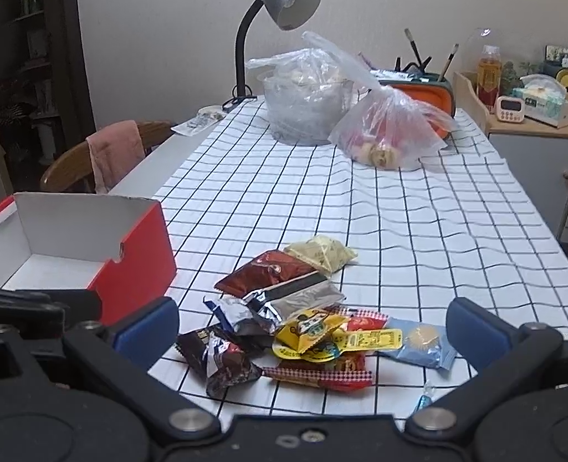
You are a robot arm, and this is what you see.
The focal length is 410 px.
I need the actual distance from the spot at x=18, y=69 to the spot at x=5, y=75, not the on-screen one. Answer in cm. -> Approximately 14.5 cm.
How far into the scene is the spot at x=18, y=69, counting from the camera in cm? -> Approximately 289.0 cm.
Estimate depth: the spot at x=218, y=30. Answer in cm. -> Approximately 116.4 cm.
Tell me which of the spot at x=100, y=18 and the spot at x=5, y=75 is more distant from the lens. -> The spot at x=5, y=75.
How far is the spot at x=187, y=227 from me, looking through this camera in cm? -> Approximately 63.6 cm.
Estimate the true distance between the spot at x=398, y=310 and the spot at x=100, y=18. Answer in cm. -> Approximately 133.4 cm.
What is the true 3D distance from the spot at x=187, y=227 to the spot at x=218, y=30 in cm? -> Approximately 80.8 cm.
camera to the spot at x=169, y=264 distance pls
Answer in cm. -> Approximately 51.4 cm.
